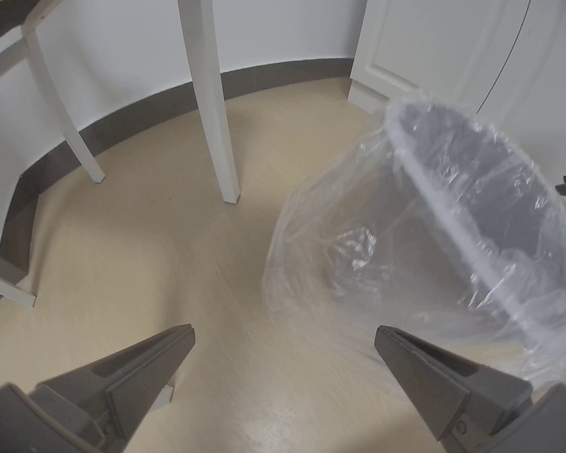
Who is nearer to the camera, the spot at pixel column 179, row 270 or the spot at pixel column 411, row 368? Reply in plain English.
The spot at pixel column 411, row 368 is closer to the camera.
How far from the camera would you say the spot at pixel column 132, row 250 is? Reply in plain English.
30 cm or so.
From the camera, how far is the spot at pixel column 405, row 152? Reply in plain English.
9 cm, roughly.
In this picture, how far from the camera is the spot at pixel column 198, row 348? Reply in plain English.
It's about 24 cm away.
distance camera the spot at pixel column 144, row 280
Reply in plain English.
Roughly 28 cm from the viewpoint.
If I'm looking through this camera, how far away is the spot at pixel column 227, row 157? Reply in plain English.
Somewhere near 28 cm.
